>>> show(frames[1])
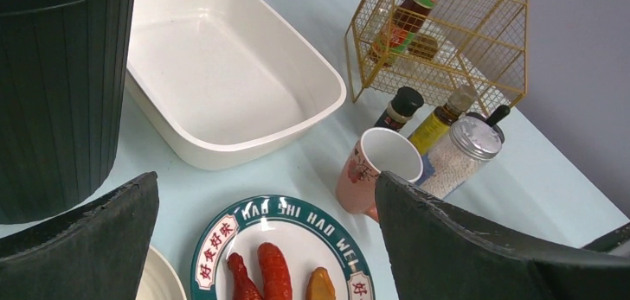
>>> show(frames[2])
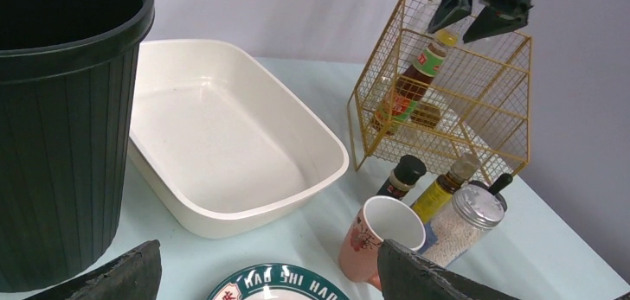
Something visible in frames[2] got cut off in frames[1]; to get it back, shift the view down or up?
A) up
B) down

A) up

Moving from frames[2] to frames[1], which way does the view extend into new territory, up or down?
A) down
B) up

A) down

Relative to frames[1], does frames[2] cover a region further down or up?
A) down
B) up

B) up

